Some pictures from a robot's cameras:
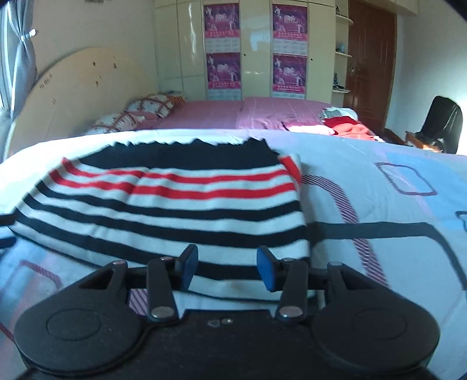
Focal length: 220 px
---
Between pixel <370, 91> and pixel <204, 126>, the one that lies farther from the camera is pixel <370, 91>.
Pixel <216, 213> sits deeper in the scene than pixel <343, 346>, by 20.2 cm.
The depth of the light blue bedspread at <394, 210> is 24.9 cm.
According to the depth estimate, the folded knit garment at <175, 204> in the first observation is 25.9 cm from the camera.
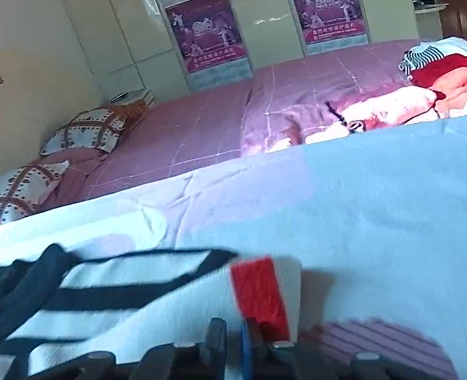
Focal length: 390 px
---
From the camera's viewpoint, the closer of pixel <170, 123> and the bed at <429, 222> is the bed at <429, 222>.
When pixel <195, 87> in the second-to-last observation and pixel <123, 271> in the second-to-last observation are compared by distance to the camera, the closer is pixel <123, 271> in the second-to-last observation.
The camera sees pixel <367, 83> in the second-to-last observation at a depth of 242.8 cm.
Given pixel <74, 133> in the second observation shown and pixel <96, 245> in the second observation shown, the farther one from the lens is pixel <74, 133> in the second observation shown.
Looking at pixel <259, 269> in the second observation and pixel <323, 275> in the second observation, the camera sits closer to pixel <259, 269> in the second observation.
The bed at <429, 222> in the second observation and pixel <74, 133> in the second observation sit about 167.5 cm from each other.
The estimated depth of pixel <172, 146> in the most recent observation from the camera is 137.0 cm.
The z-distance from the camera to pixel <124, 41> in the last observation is 235.7 cm.
